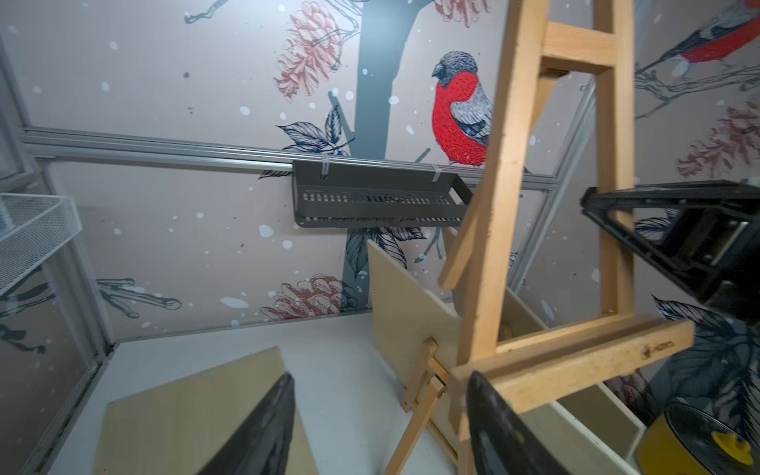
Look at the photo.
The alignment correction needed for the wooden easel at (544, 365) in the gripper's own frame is 0.097 m right and 0.046 m down.
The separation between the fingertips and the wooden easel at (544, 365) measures 0.116 m.
